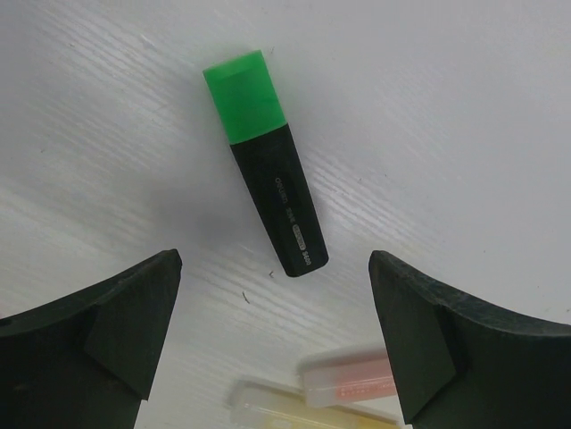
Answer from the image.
How long do you think the black marker at x=243, y=91 is, in centimeters? Round it. -> 10 cm
How much jaw opening does the black marker at x=243, y=91 require, in centimeters? Round it. -> 3 cm
